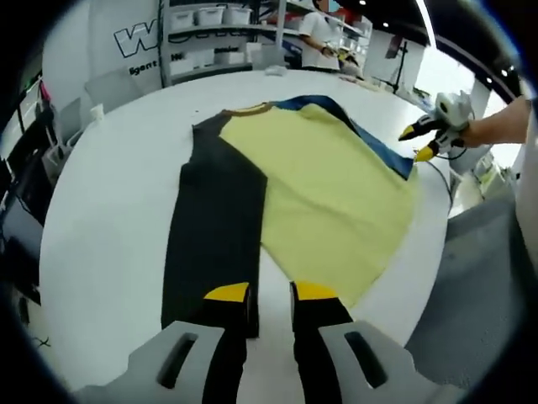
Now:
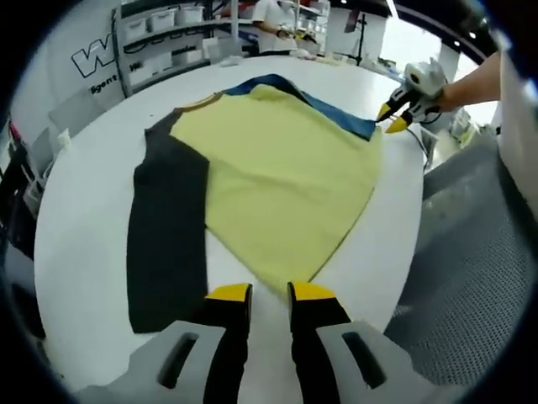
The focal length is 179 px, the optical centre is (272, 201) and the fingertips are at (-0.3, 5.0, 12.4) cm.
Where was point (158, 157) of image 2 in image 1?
[209, 160]
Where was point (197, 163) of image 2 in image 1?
[254, 176]
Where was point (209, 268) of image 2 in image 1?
[260, 285]
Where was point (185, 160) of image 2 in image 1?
[239, 169]
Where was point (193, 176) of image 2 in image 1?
[248, 188]
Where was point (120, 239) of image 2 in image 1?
[158, 237]
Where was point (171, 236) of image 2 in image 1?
[222, 247]
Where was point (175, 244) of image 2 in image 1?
[225, 256]
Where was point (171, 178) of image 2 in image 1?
[224, 185]
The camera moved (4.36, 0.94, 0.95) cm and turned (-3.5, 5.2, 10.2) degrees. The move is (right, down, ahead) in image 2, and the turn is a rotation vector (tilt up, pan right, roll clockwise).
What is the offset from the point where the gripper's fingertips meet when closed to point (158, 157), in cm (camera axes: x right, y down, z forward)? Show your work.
Same point in image 1: (209, 160)
Lens distortion: too large to triangulate
Estimated depth ≈ 22.0 cm
Right of the camera ≈ -16.9 cm
Down from the camera ≈ -6.5 cm
From the fingertips = (right, down, depth) - fingertips = (-16.9, -6.5, 22.0) - (-0.3, 5.0, 12.4) = (-16.6, -11.5, 9.6) cm
Would closing now pinch that exact spot? no
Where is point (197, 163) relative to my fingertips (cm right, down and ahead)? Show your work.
Same point in image 1: (254, 176)
Lens distortion: too large to triangulate
Estimated depth ≈ 20.9 cm
Right of the camera ≈ -9.4 cm
Down from the camera ≈ -4.8 cm
From the fingertips = (right, down, depth) - fingertips = (-9.4, -4.8, 20.9) - (-0.3, 5.0, 12.4) = (-9.1, -9.8, 8.5) cm
Would closing now pinch that exact spot? no
